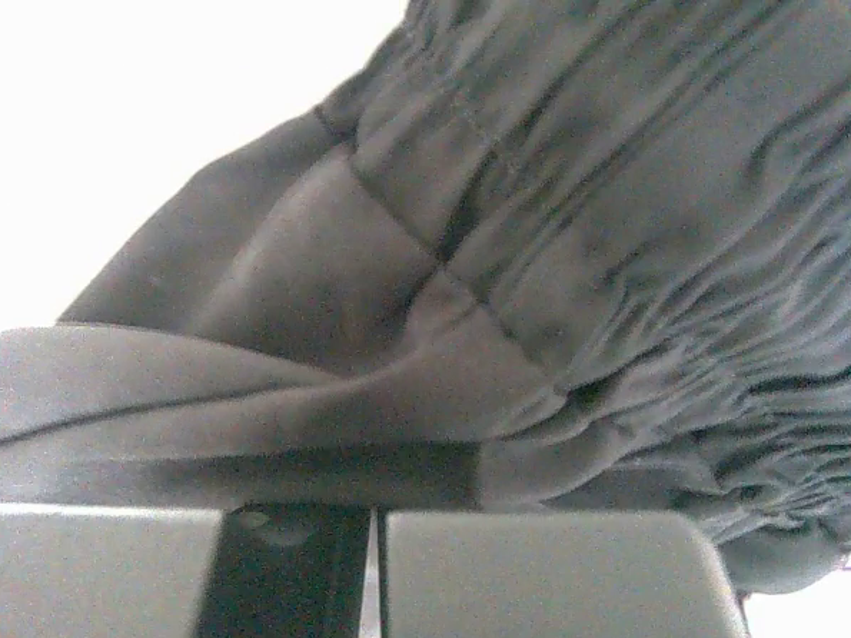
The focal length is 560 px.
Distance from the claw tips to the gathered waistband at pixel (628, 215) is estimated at 8.4cm.
